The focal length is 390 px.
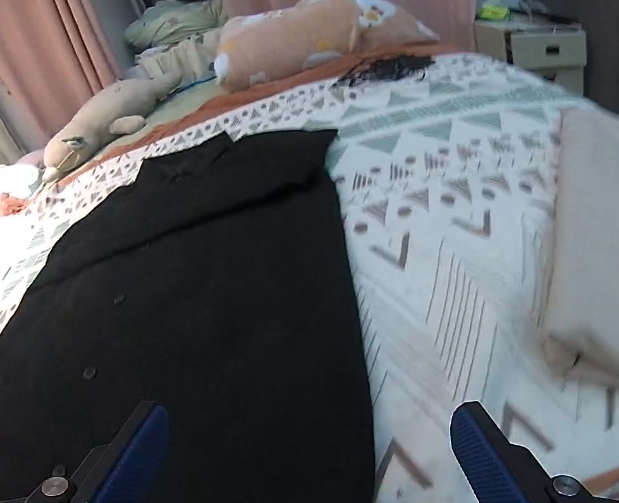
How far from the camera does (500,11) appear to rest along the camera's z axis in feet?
4.109

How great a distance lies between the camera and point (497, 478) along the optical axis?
74mm

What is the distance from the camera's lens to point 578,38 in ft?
3.575

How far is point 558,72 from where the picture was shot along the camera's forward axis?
1.184m

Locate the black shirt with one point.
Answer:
(214, 328)
